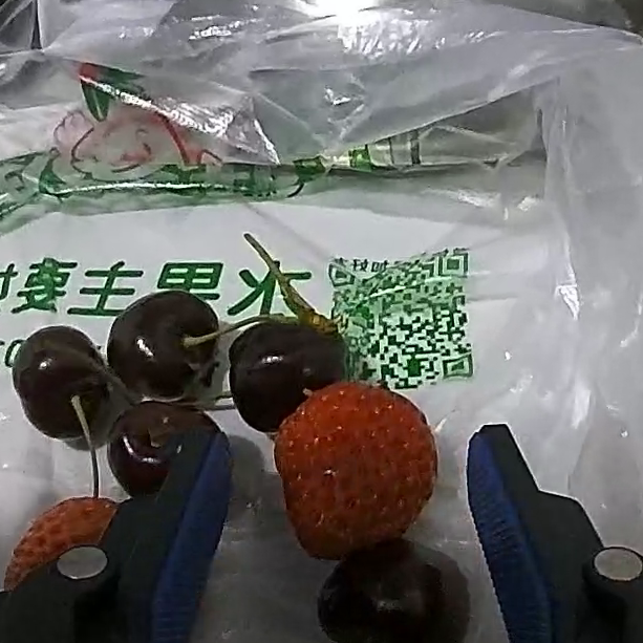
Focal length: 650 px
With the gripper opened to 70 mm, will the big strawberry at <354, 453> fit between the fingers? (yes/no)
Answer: yes
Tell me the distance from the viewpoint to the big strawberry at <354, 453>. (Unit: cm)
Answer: From where the picture was taken, the big strawberry at <354, 453> is about 11.1 cm away.
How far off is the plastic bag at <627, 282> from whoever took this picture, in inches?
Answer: From where the picture was taken, the plastic bag at <627, 282> is about 4.8 in away.
